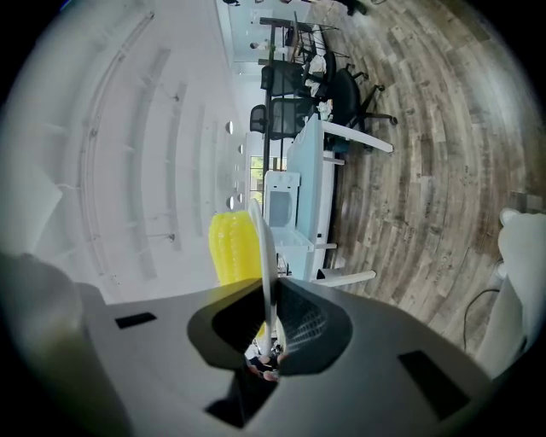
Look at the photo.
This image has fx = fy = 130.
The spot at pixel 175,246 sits 344 cm from the camera.
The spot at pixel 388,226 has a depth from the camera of 88 cm.
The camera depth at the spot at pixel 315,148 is 69 cm.
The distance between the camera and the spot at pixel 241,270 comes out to 10 cm.
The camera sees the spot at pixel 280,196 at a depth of 105 cm.
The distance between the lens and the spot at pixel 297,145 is 101 cm.
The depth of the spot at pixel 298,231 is 94 cm.
